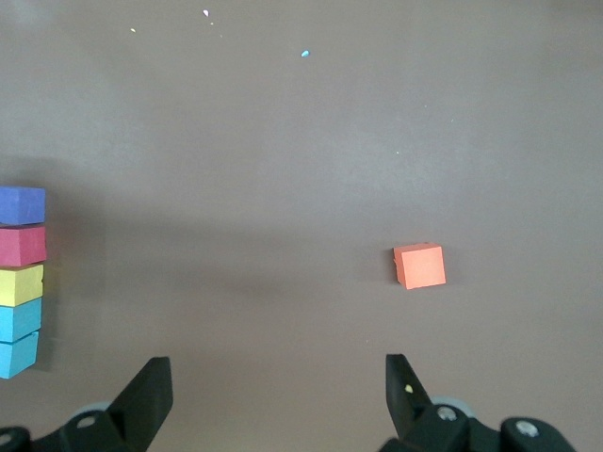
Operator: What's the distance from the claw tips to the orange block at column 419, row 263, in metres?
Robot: Estimated at 0.437m.
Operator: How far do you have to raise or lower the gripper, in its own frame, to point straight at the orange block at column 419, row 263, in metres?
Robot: Move 0.041m down.
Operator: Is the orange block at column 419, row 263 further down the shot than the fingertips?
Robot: No.
